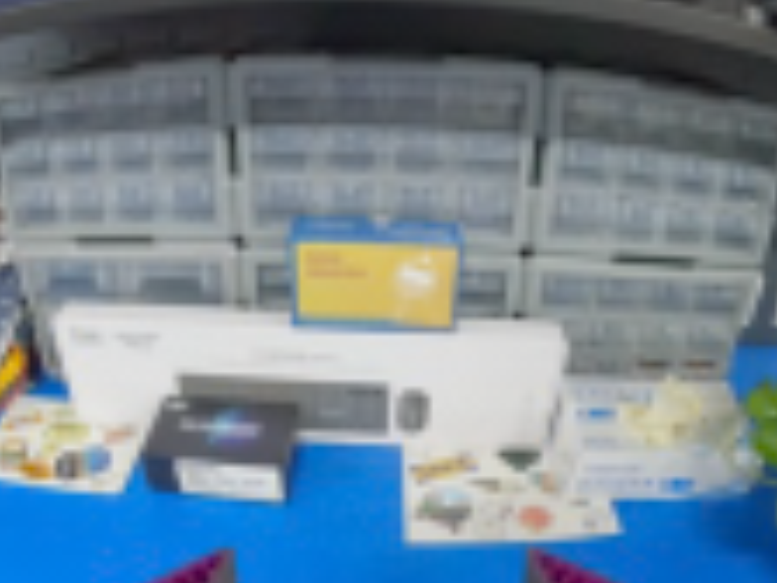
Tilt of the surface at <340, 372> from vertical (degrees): 1
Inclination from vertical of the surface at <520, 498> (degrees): 89
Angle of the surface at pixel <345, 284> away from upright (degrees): 1
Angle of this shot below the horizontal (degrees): 27
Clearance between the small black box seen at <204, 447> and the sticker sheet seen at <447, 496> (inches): 4.2
